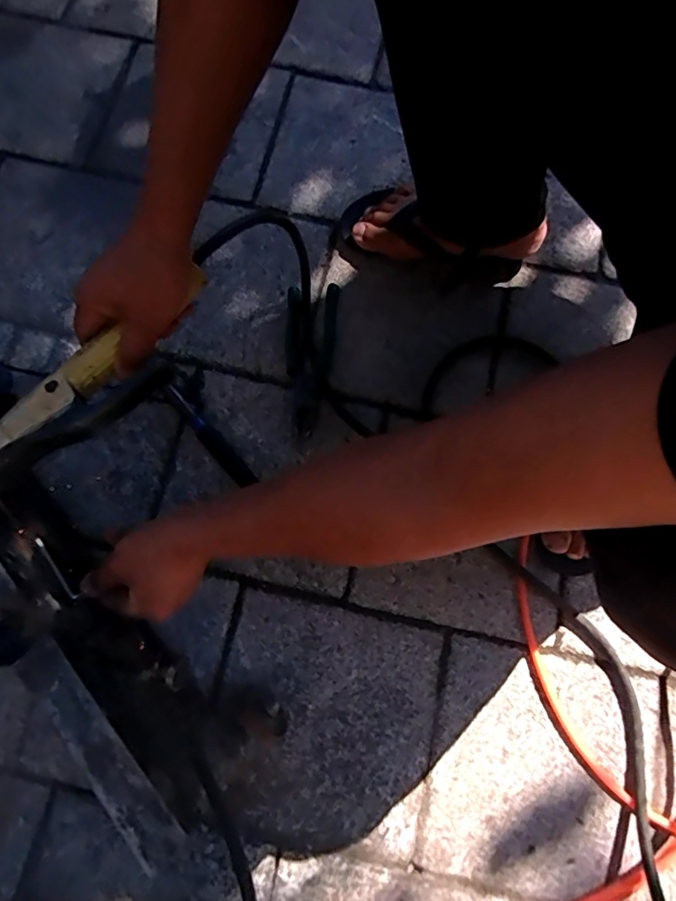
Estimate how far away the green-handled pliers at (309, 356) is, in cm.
65.9
